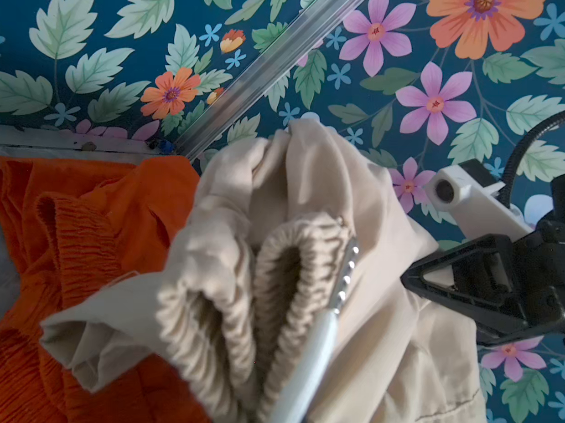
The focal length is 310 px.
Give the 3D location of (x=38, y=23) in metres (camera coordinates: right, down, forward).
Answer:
(-0.192, -0.138, 0.226)

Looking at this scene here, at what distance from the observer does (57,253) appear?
0.196 meters

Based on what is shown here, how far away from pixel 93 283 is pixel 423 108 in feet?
1.391

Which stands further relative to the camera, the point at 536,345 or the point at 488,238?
the point at 536,345

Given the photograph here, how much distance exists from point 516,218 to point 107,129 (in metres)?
0.443

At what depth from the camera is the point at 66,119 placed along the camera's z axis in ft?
1.053

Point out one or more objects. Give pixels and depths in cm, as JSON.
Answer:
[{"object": "folded orange shorts", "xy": [68, 218], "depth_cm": 20.1}]

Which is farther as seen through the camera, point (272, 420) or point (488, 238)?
point (488, 238)

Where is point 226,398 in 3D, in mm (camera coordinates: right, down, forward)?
(-12, 38, 65)

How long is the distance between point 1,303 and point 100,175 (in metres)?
0.130

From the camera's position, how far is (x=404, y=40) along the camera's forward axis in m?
0.419

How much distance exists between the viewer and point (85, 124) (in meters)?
0.346

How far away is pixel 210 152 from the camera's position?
0.525 meters

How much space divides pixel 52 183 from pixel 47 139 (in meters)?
0.109

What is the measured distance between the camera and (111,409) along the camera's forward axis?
0.182 m

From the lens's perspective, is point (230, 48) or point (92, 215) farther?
point (230, 48)

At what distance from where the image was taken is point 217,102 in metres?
0.481

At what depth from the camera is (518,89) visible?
0.389 metres
